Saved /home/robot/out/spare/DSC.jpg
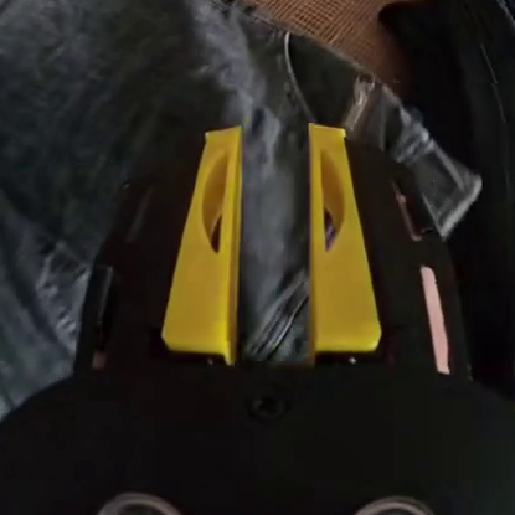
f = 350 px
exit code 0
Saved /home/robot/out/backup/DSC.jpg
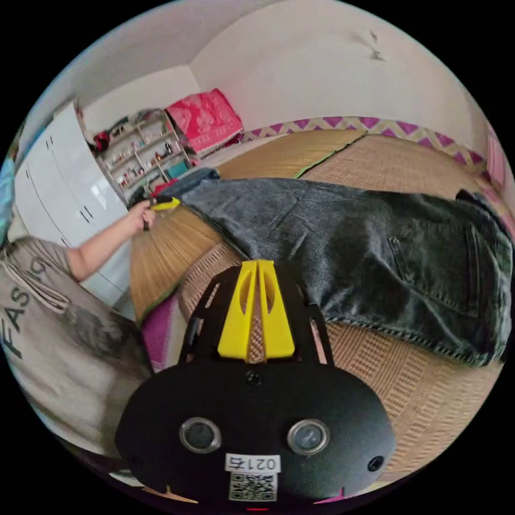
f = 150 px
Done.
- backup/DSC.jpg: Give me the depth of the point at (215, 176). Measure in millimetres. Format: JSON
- {"result_mm": 821}
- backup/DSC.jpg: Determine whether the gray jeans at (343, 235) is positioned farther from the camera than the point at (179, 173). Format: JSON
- {"result": false}
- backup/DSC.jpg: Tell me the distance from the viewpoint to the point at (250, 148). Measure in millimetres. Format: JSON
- {"result_mm": 1566}
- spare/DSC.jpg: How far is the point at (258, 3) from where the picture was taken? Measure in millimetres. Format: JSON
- {"result_mm": 327}
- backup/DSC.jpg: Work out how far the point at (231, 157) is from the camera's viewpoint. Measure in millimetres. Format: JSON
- {"result_mm": 1474}
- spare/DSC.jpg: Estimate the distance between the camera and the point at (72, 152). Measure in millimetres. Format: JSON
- {"result_mm": 294}
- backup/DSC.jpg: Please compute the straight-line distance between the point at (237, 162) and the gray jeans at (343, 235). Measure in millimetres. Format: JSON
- {"result_mm": 1228}
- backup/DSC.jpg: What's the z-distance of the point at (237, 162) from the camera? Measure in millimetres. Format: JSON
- {"result_mm": 1143}
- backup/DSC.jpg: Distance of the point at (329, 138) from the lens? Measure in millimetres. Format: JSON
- {"result_mm": 1028}
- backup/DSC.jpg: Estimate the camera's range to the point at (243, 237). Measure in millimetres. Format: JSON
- {"result_mm": 397}
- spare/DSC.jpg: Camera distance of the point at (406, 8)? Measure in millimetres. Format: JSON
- {"result_mm": 301}
